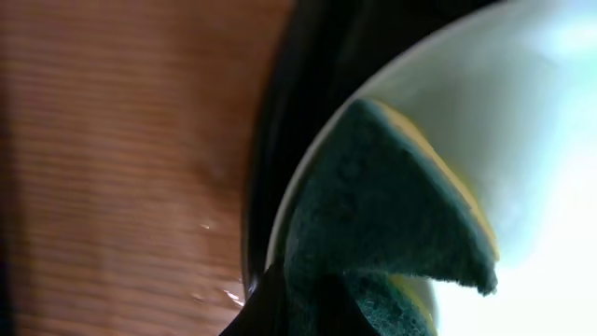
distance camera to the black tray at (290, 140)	107 millimeters.
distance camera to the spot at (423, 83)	99 millimeters.
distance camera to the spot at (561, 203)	102 millimeters.
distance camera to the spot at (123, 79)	113 millimeters.
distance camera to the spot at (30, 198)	125 millimeters.
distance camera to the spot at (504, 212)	104 millimeters.
